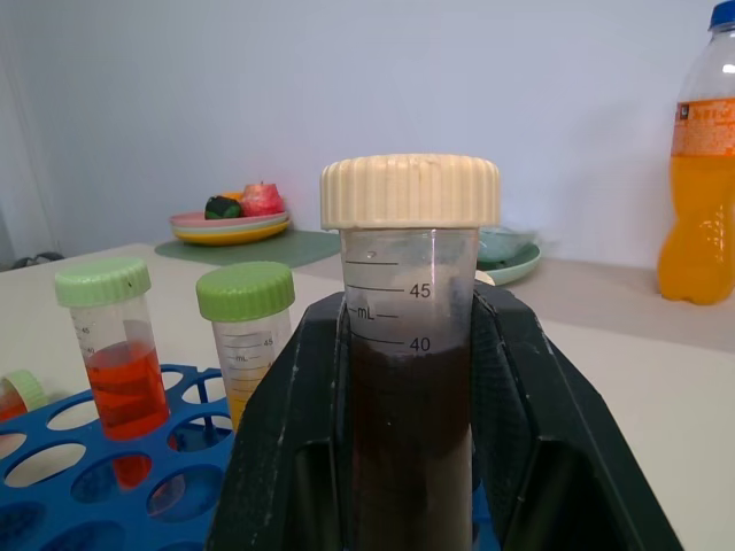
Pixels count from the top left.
[request] Distance, the surface at (462, 184) to the surface at (373, 411)?
[reply] 0.044 m
[request] At what distance from the camera does the surface at (258, 339) appear?
[reply] 0.156 m
[request] Can you tell how far the surface at (17, 401) is from the camera?
[reply] 0.280 m
